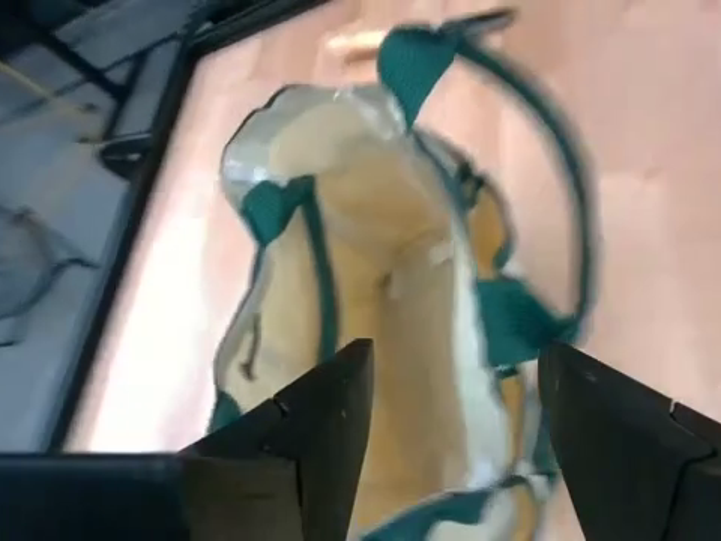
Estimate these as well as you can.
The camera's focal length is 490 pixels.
Which of the two, the point at (268,302) or the point at (26,341), is further from the camera?
(A) the point at (268,302) (B) the point at (26,341)
Answer: B
How far back from the lens is the point at (38,239)?
(A) 10.7 inches (B) 43.0 inches (C) 21.5 inches (D) 86.1 inches
Answer: D
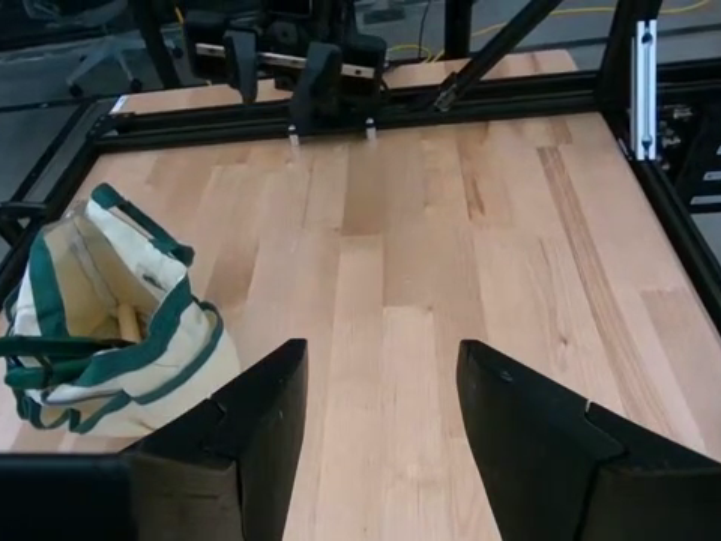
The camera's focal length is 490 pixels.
Which of the two, the point at (530,175) or the point at (44,173), is further from the camera?
(A) the point at (530,175) (B) the point at (44,173)
Answer: B
How far back from the lens is the point at (555,161)?
(A) 15.2 inches (B) 23.7 inches (C) 37.2 inches (D) 9.7 inches
Answer: B
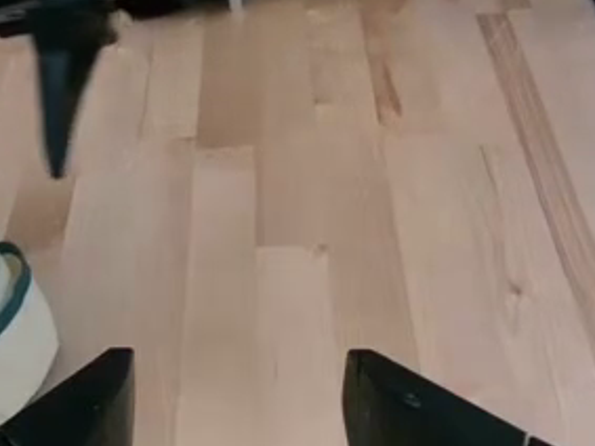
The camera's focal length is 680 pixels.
Which of the two, the point at (236,144) or the point at (95,352), is further from the camera?
(A) the point at (236,144) (B) the point at (95,352)
Answer: A
How far back from the lens is the point at (253,259)?
(A) 9.4 inches (B) 18.4 inches
Answer: B
